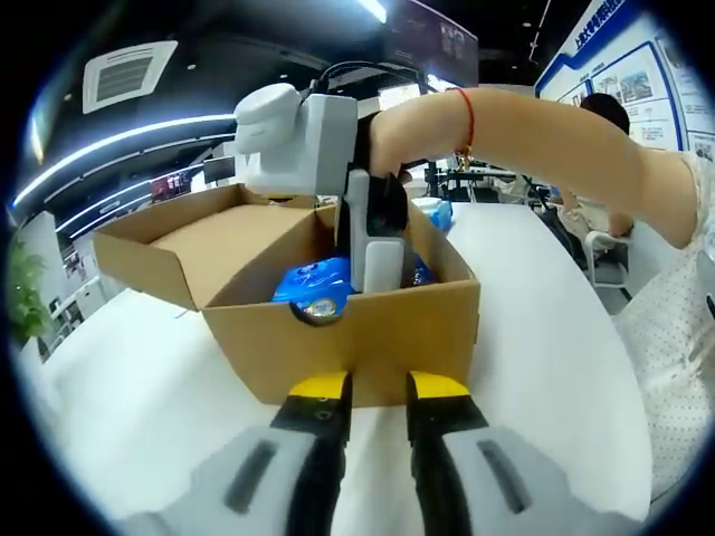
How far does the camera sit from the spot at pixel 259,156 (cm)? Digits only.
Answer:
11.1
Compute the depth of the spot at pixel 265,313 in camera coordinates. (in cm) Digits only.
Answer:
11.0
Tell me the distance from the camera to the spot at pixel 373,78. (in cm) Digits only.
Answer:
328.8
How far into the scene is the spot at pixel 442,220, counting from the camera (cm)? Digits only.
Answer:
44.3
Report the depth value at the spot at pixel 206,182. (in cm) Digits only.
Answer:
250.6
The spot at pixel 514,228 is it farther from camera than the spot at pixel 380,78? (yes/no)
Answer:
no
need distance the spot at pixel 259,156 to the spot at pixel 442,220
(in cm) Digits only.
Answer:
38.9
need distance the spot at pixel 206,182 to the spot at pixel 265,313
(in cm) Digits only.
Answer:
356.8
